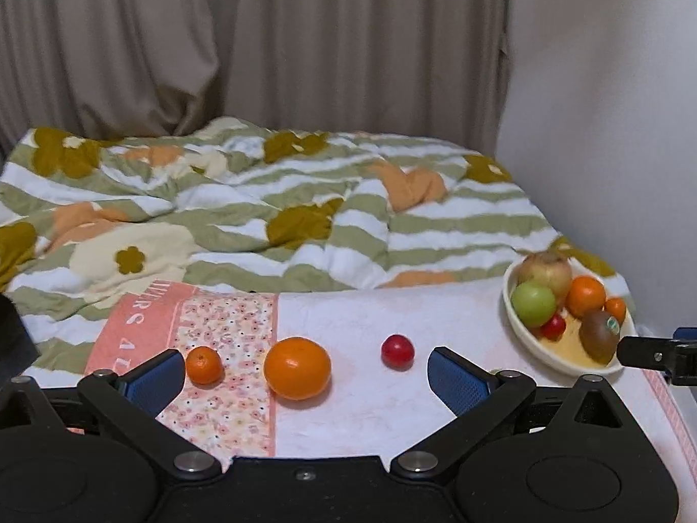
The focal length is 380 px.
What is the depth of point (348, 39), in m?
1.210
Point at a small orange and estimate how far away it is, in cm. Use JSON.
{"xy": [587, 293], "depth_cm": 38.1}
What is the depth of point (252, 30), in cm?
114.5
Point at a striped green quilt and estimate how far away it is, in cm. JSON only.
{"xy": [229, 206], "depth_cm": 89.6}
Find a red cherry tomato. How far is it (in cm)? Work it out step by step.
Position in the image: (396, 351)
Edges: (398, 334), (398, 368)
Span in the image = 368 − 334 = 34 px
Physical span ≈ 3.3 cm
Distance from the camera = focal length × physical span / span in the image = 380 × 3.3 / 34 = 36.9 cm
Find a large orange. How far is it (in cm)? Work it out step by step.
Position in the image: (297, 365)
Edges: (265, 358), (329, 379)
Span in the image = √((329 − 265)² + (379 − 358)²) = 67 px
Physical span ≈ 5.8 cm
Distance from the camera = focal length × physical span / span in the image = 380 × 5.8 / 67 = 32.9 cm
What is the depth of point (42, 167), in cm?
87.8
